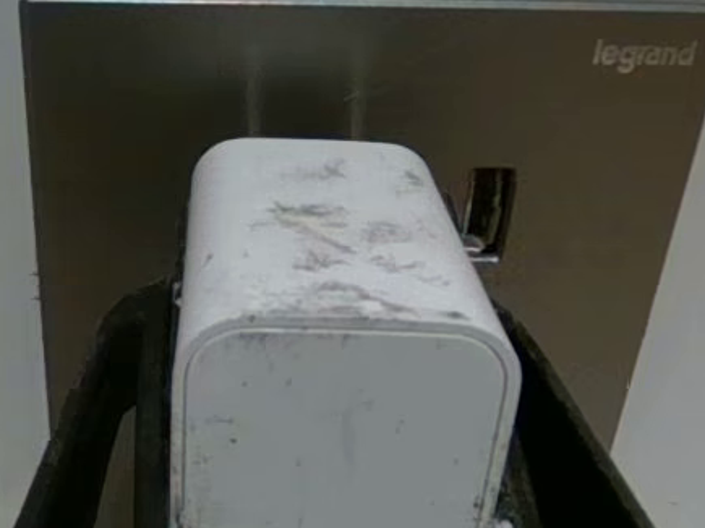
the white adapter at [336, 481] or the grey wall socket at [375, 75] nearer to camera the white adapter
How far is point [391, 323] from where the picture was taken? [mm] approx. 90 mm
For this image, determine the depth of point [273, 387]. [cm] approx. 9.0 cm
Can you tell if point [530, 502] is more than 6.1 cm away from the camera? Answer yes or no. yes
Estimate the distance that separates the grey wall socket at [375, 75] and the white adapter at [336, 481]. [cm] approx. 6.2 cm
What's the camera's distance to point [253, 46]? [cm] approx. 13.4 cm
